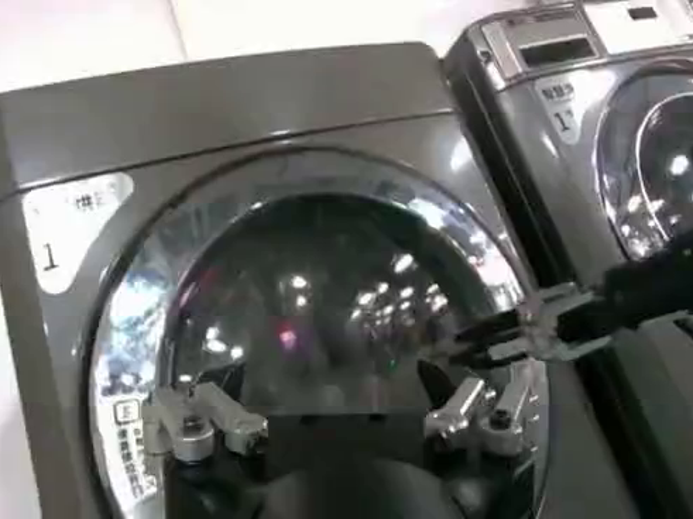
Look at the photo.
The 3D distance between the whole door at [299, 325] and the spot at [692, 464] comes to 586 millimetres.
In camera coordinates, the spot at [398, 74] has a depth of 730 millimetres.
From the viewpoint of this photo, the whole door at [299, 325] is 572 millimetres away.
The spot at [184, 237] appears at a camera distance of 515 millimetres.
Measured point to point, the spot at [563, 488] and the spot at [75, 120] are 781 millimetres apart.
In the comparison between the spot at [692, 464] and the spot at [75, 120], the closer to the camera is the spot at [75, 120].
The camera is separated from the spot at [346, 162] by 623 millimetres.
As the crow flies, the spot at [157, 275] to the spot at [184, 237] is 52 millimetres.
